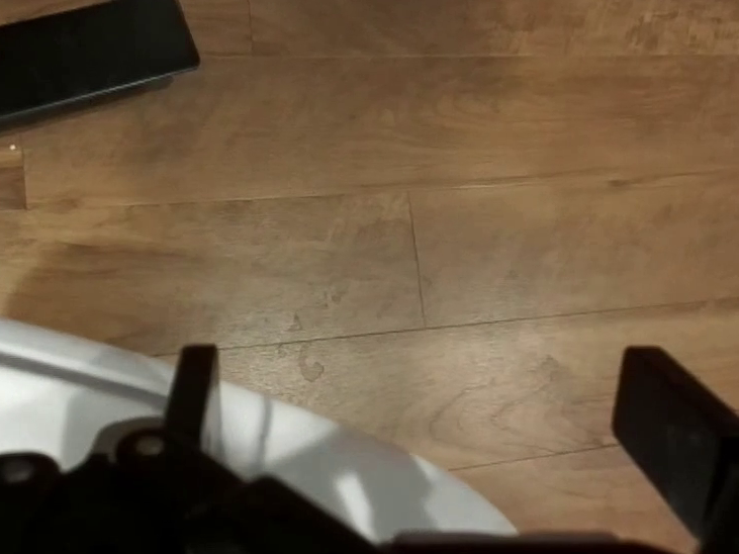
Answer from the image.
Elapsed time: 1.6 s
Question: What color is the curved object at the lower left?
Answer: White

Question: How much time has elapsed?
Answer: 1.6 s

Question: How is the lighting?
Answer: Dim and warm, with some glare

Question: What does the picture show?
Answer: A black gripper above a wood-plank surface, with a curved white object at the lower left and a flat black object at the upper left.

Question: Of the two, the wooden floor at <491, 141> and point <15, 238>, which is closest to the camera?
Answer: point <15, 238>

